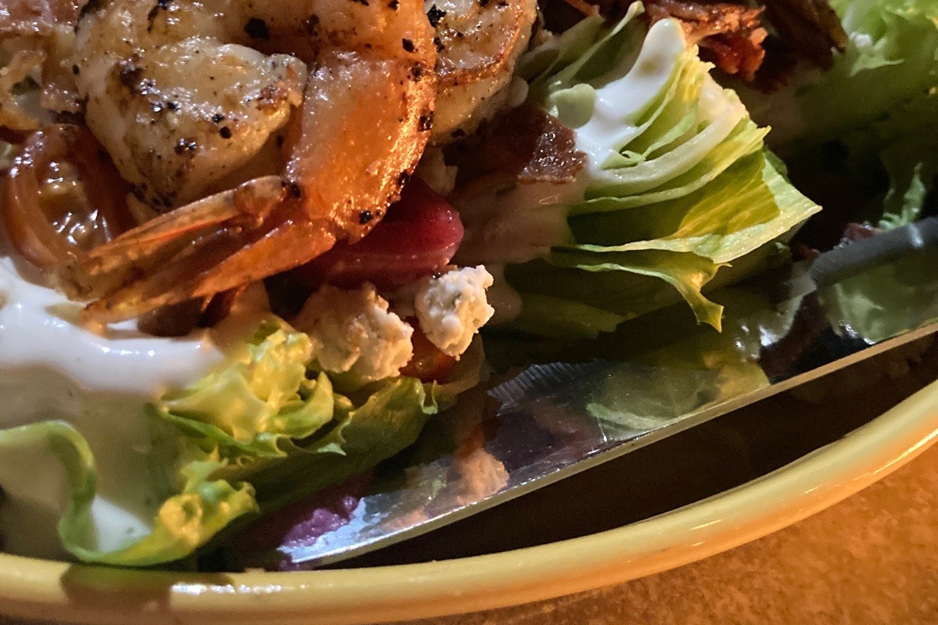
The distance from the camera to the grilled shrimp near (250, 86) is 10.6 inches.
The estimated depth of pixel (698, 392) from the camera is 11.4 inches.
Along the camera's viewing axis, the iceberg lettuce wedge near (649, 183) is 12.3 inches out.
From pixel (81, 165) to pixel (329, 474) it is 2.8 inches.
